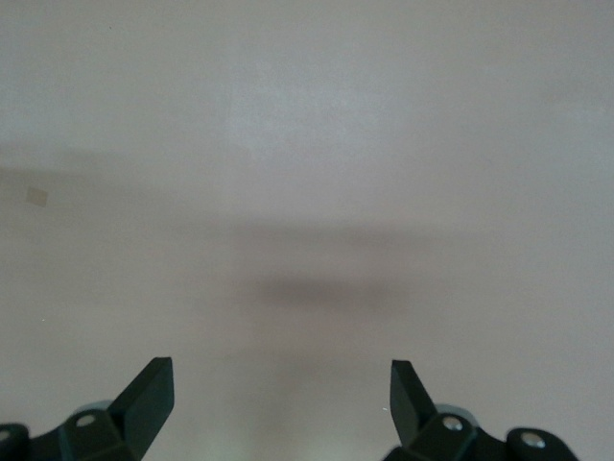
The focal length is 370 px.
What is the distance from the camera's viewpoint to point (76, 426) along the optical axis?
101 millimetres

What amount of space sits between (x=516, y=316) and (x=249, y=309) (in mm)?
410

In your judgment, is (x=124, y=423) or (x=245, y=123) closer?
(x=124, y=423)

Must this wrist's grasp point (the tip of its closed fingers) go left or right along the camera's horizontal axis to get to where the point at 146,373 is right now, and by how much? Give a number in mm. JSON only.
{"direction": "left", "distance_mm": 50}

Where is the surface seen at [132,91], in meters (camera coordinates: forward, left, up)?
(0.513, 0.246, 0.195)

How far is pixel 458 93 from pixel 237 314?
0.452m

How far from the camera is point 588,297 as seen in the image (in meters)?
0.560

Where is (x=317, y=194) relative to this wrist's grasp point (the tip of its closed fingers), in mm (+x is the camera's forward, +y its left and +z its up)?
(373, -22, 114)

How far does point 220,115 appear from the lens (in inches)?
20.39

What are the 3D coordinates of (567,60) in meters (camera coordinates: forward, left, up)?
(0.500, -0.351, 0.234)

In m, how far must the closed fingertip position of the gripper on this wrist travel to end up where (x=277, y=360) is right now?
0.445

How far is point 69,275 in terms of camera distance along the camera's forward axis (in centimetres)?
56.2

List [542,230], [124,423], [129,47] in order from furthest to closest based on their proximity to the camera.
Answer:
[542,230] → [129,47] → [124,423]

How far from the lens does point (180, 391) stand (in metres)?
0.594

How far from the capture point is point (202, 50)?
1.649 feet

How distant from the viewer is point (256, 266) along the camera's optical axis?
0.556 metres

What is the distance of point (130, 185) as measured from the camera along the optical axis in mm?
537

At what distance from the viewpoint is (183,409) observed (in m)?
0.600

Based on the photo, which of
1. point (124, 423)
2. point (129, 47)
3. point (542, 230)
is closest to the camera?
point (124, 423)

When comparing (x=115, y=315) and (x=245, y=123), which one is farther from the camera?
(x=115, y=315)

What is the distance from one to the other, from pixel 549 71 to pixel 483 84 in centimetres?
9.1

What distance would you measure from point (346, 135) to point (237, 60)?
0.181 metres

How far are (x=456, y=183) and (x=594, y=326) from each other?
31.6 cm

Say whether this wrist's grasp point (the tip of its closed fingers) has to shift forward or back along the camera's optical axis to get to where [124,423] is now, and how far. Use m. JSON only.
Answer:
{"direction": "back", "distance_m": 0.050}

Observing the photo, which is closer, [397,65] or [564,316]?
[397,65]

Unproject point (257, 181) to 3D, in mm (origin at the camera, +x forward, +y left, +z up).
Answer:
(534, 74, 73)

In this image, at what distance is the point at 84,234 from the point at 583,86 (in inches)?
29.25
